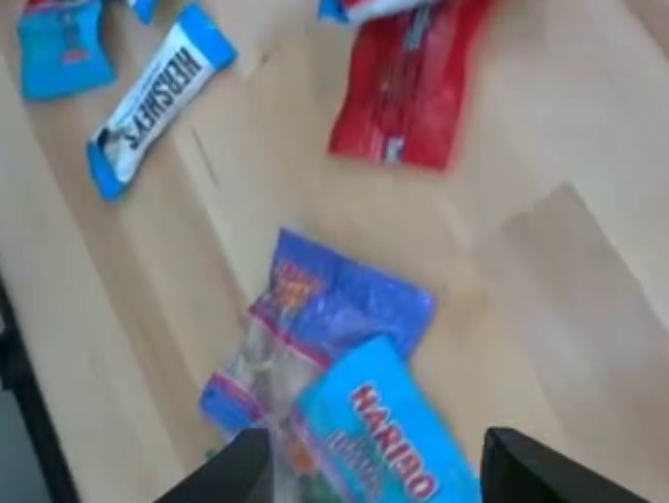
the blue packet at <387, 479> fingertip range	14.3 cm
